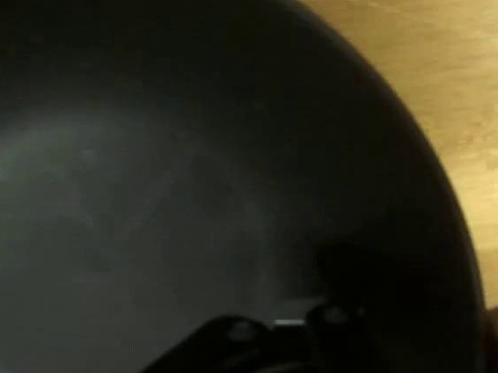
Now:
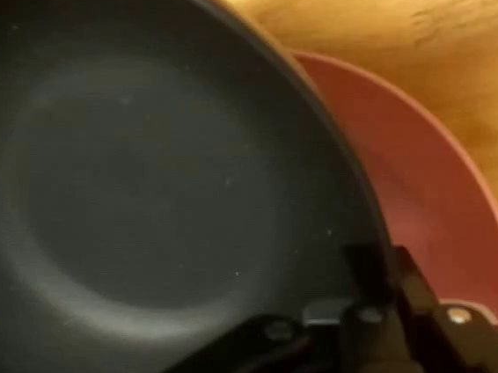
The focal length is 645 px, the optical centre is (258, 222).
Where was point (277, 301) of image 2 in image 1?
moved
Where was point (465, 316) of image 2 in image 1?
on the gripper
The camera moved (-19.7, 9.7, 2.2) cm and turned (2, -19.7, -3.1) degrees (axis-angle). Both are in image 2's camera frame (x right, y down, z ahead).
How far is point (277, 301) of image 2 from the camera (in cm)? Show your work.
Match in image 1: it moved, so can't triangulate
Depth ~ 21.5 cm
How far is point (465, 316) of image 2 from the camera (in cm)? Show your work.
Match in image 1: it moves with the camera, so can't triangulate
Depth ~ 12.8 cm
